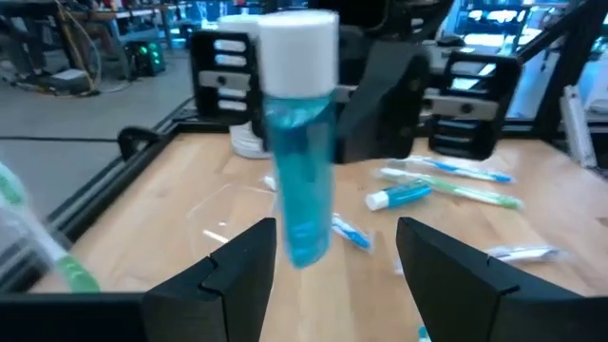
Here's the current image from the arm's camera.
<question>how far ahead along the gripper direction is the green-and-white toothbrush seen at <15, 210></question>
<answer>About 46mm, forward only.</answer>
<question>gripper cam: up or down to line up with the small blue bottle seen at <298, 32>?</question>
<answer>Go up to aim at the small blue bottle seen at <298, 32>.</answer>
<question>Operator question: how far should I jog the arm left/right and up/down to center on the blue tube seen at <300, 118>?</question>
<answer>Just 12mm to the left and 40mm up.</answer>
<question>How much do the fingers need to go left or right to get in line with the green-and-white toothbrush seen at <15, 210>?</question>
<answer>162mm to the left.</answer>
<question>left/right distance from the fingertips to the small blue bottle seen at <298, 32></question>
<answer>Roughly 12mm to the left.</answer>
